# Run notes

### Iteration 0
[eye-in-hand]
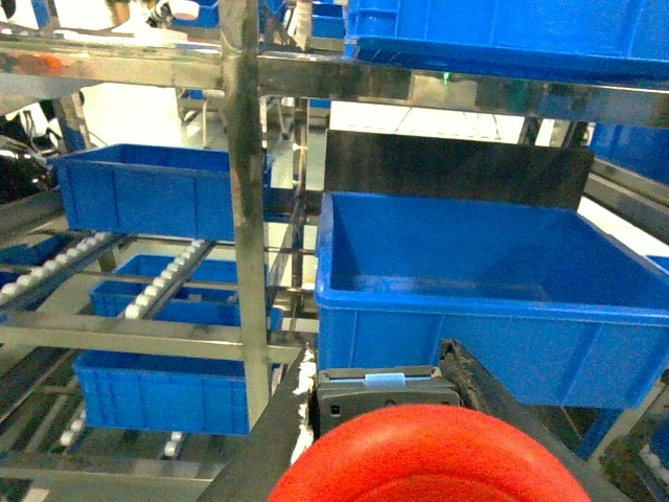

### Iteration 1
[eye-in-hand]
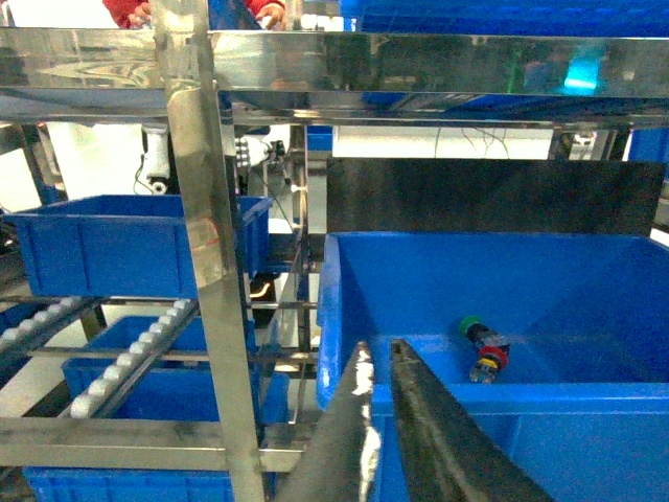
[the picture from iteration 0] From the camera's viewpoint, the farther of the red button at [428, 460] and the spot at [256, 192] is the spot at [256, 192].
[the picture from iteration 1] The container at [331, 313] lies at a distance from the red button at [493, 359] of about 27.2cm.
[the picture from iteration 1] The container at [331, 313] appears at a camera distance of 40.0cm.
